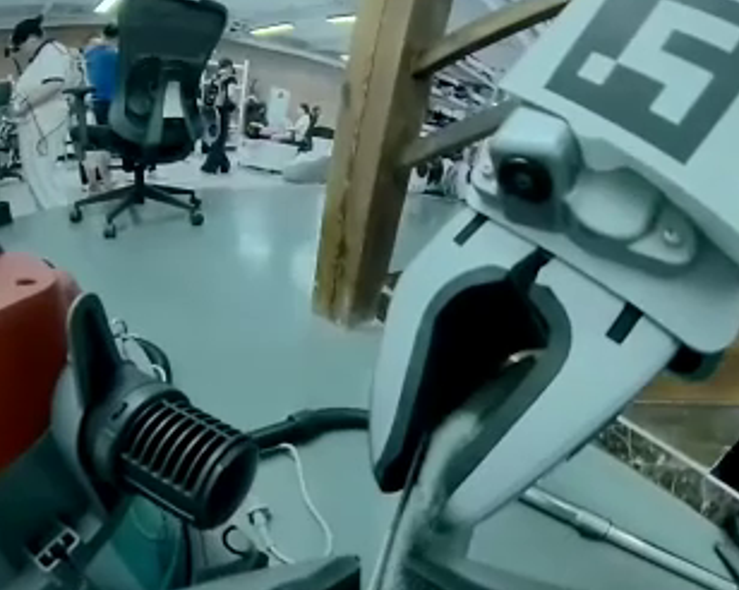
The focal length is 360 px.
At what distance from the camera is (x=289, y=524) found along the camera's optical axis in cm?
46.1

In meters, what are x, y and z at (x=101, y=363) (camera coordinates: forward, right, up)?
(0.153, -0.131, -0.028)

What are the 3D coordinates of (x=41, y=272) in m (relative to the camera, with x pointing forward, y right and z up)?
(0.163, -0.178, 0.022)

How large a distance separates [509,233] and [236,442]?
14.3cm

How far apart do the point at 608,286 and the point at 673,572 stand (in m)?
0.78

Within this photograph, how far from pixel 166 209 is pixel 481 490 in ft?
7.30

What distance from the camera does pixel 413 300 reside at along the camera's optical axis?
0.14m

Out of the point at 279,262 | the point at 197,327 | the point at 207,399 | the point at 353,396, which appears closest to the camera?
the point at 207,399

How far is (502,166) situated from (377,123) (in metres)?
0.80

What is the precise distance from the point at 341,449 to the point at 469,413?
551mm

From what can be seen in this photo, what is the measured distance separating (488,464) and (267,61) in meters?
6.38

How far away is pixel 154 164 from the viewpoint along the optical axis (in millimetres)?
1514

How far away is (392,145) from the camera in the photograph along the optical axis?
0.86 meters

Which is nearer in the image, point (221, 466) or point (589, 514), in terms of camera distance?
point (221, 466)

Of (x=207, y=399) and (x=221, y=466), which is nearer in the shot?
(x=221, y=466)

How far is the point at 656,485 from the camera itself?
2.108 ft

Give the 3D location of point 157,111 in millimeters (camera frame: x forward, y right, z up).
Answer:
(1395, -875, 810)

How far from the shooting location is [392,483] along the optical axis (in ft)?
0.41

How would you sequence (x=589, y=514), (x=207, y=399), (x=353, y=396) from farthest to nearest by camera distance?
(x=353, y=396)
(x=207, y=399)
(x=589, y=514)

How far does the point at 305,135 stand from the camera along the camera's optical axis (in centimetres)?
503.7

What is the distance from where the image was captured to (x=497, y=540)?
482mm

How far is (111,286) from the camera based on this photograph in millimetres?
1047

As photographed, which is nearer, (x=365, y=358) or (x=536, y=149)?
(x=536, y=149)
